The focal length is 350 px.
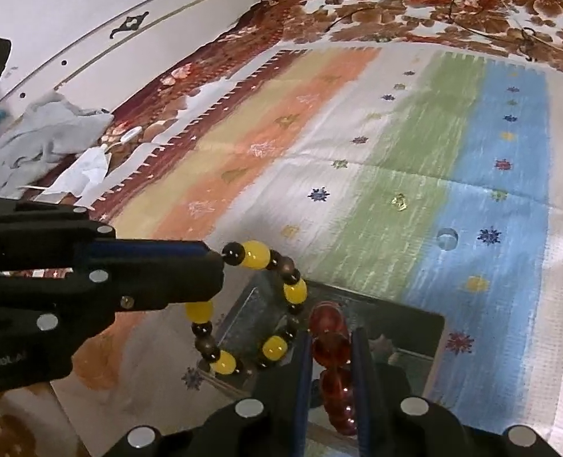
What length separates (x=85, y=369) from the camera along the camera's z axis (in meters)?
0.319

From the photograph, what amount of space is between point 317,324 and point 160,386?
23.0cm

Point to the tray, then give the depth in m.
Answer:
(390, 337), 0.192 m

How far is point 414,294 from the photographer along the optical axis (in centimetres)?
28.2

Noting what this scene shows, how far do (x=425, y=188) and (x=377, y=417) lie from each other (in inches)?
13.09

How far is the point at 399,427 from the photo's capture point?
0.068 meters

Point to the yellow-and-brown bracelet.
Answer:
(253, 309)

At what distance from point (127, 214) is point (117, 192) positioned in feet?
0.259

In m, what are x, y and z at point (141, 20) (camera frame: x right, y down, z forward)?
(-0.463, -0.654, 0.903)

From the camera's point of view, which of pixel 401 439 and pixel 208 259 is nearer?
pixel 401 439

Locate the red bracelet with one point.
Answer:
(330, 343)

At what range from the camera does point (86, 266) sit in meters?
0.114

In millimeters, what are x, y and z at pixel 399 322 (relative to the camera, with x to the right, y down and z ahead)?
(70, 56, 197)

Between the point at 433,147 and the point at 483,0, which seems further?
the point at 483,0

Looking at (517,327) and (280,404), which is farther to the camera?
(517,327)

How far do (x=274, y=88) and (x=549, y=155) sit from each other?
0.494 metres

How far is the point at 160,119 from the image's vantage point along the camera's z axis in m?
0.695

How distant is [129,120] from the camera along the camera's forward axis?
2.457ft

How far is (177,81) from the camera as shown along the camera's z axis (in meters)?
0.837

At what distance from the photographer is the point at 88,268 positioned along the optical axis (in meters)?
0.112
